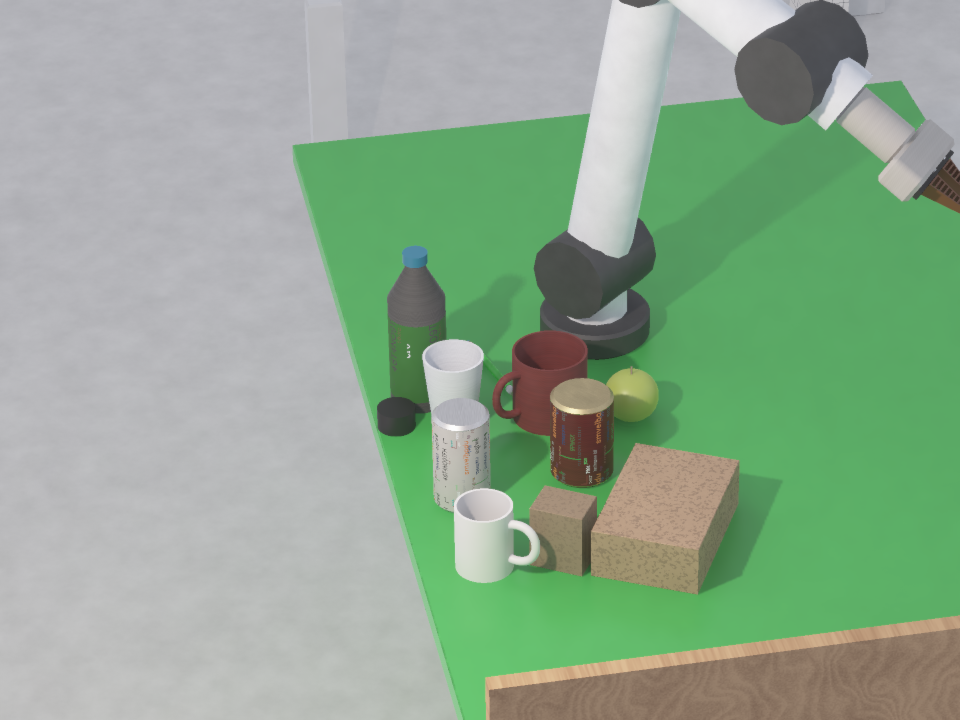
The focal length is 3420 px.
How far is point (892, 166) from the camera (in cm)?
376.0
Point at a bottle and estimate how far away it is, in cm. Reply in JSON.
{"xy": [414, 326], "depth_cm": 406.1}
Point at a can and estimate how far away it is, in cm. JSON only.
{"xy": [460, 450], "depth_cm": 389.8}
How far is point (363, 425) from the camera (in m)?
5.333
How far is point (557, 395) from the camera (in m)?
3.957
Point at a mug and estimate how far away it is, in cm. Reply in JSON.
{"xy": [540, 376], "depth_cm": 403.9}
